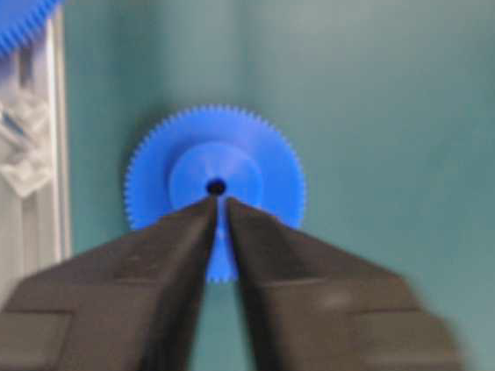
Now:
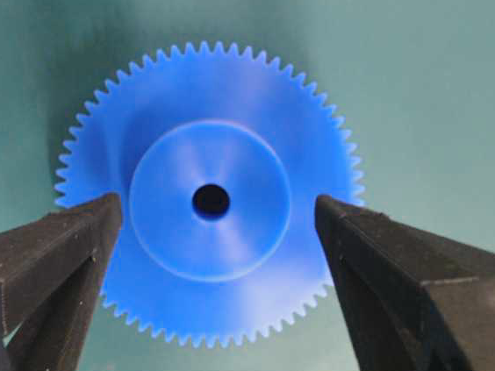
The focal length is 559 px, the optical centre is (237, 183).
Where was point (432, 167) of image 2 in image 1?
[352, 200]
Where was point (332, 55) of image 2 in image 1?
[288, 138]
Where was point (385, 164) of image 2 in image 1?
[324, 199]
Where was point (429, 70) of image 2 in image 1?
[345, 146]
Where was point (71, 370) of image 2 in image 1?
on the gripper
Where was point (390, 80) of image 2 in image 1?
[323, 151]
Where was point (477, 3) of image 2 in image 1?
[369, 109]
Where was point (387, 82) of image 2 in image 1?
[321, 152]
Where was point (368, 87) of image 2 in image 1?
[310, 155]
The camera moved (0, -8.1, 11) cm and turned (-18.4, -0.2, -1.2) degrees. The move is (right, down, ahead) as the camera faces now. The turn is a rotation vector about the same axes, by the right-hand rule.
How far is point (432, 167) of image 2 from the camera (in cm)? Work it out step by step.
Match in image 1: (352, 200)
Lens distortion: small
Corrected for the turn = (352, 200) rotated by (18.4, 0.2, 1.2) degrees = (361, 18)
Shift in y = 18 − 167 = -149 px
Pixels from centre = 18 − 183 = -165 px
Depth = (focal length × move down − pixels from centre × move ahead) / shift = (559 × (-8.1) − (-165) × 11) / (-149) = (-4527.9 − (-1815)) / (-149) = -2712.9 / (-149) = 18.2 cm
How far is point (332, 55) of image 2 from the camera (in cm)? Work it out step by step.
Match in image 1: (288, 138)
Lens distortion: small
Corrected for the turn = (288, 138) rotated by (18.4, 0.2, 1.2) degrees = (297, -53)
Shift in y = -53 − 55 = -108 px
Pixels from centre = -53 − 183 = -236 px
Depth = (focal length × move down − pixels from centre × move ahead) / shift = (559 × (-8.1) − (-236) × 11) / (-108) = (-4527.9 − (-2596)) / (-108) = -1931.9 / (-108) = 17.9 cm
